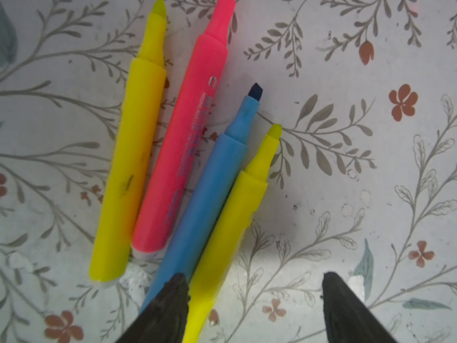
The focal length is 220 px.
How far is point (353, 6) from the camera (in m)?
0.11
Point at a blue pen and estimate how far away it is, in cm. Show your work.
Position in the image: (205, 195)
Edge pixels: (191, 195), (221, 209)
Apparent size = sqrt((221 - 191)^2 + (209 - 195)^2) = 33 px
Physical size: about 1.5 cm
Distance from the camera = focal length * physical size / apparent size = 220 * 1.5 / 33 = 10.0 cm
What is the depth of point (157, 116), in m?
0.10
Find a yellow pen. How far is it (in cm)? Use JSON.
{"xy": [130, 153], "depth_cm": 9.8}
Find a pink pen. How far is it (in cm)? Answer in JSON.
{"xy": [185, 126], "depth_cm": 9.7}
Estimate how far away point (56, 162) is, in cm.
10.8
